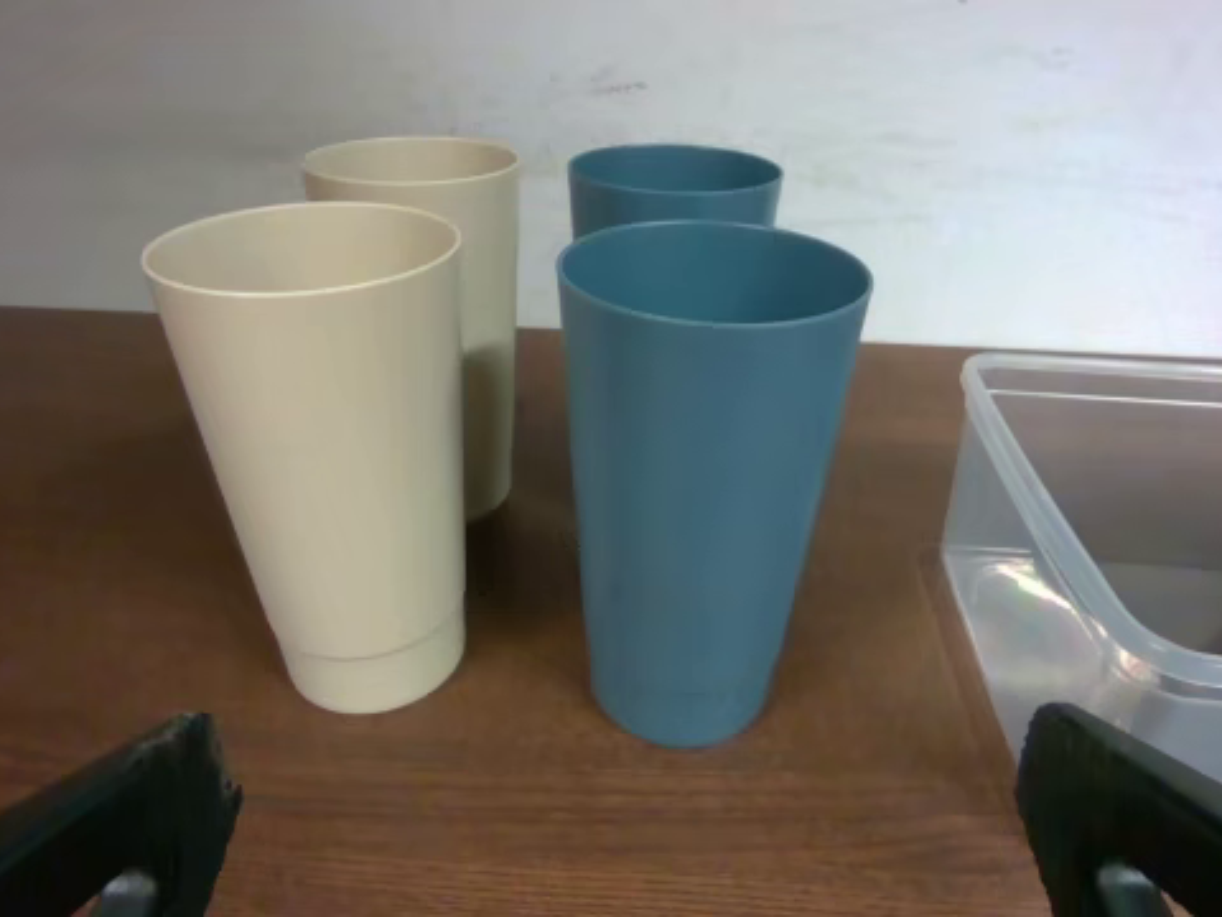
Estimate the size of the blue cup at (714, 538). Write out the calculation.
True span ≈ 18.1 cm
Edge pixels: (714, 222), (714, 742)
Apparent span = 742 − 222 = 520 px
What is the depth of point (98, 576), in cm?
36.9
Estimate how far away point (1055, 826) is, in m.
0.09
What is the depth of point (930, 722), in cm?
31.2
